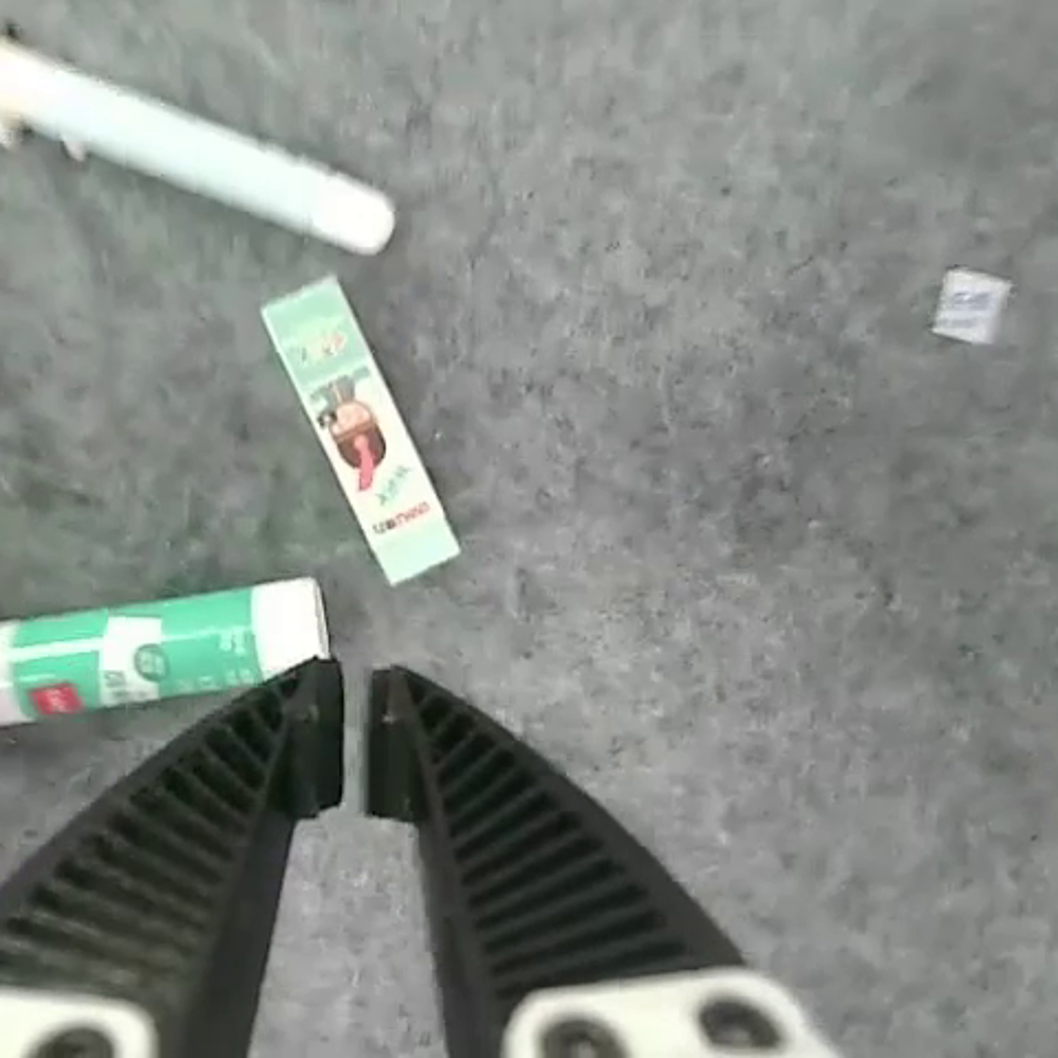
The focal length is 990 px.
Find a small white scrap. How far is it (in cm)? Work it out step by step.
Location: (966, 305)
Endpoints: (962, 340), (979, 271)
Apparent span = √((979 − 962)² + (340 − 271)²) = 71 px
Actual span ≈ 1.5 cm
Distance = focal length × actual span / apparent span = 990 × 1.5 / 71 = 20.9 cm
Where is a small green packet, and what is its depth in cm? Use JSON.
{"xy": [362, 430], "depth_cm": 19.7}
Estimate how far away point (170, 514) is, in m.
0.209
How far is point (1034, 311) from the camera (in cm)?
21.5
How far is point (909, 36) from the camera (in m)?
0.208
